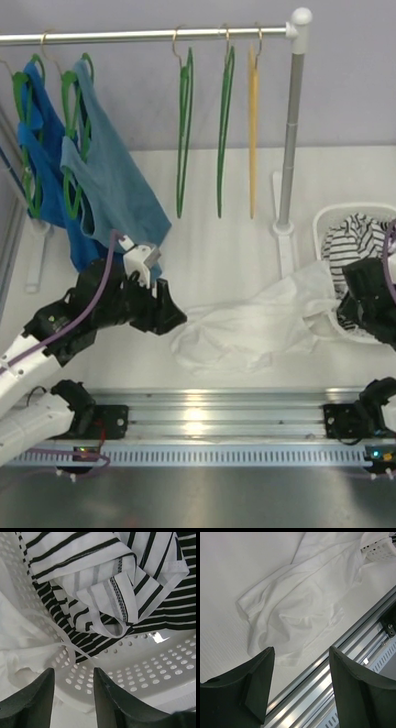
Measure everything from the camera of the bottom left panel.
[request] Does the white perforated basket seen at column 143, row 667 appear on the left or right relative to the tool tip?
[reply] Right
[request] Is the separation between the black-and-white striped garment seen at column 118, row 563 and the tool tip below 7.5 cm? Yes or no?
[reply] No
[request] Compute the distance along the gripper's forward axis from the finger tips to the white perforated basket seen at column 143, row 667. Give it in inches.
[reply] 1.7 in
